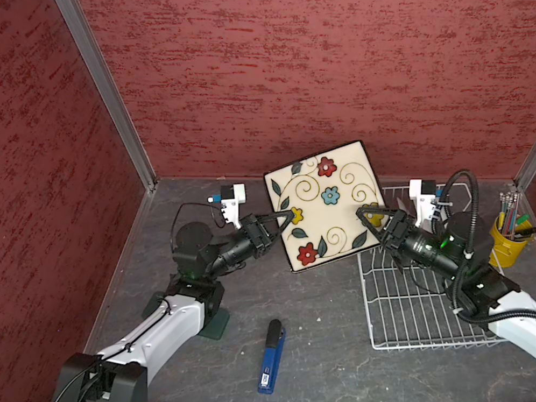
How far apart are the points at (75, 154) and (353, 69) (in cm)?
69.6
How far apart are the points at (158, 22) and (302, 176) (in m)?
0.514
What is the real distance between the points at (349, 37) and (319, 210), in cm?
44.7
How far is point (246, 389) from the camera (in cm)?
83.8
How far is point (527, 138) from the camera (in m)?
1.167
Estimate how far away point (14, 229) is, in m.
0.716
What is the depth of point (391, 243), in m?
0.649
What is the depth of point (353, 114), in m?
1.085
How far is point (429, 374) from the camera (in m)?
0.863
